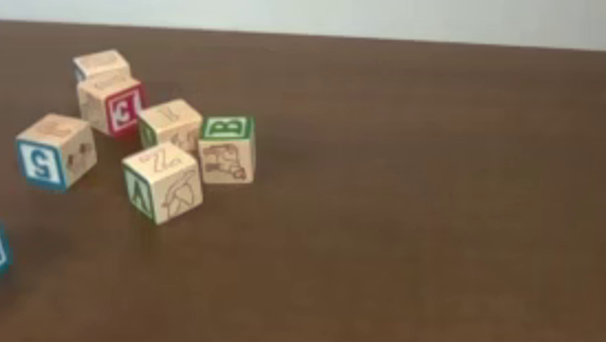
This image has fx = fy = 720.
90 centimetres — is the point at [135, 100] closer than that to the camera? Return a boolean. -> True
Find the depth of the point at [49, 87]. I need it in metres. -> 0.547 metres
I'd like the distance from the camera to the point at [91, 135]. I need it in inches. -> 17.4 inches
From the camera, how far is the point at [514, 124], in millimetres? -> 490 millimetres
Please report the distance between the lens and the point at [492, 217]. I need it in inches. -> 15.8 inches
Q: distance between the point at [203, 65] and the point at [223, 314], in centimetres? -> 27.9 centimetres
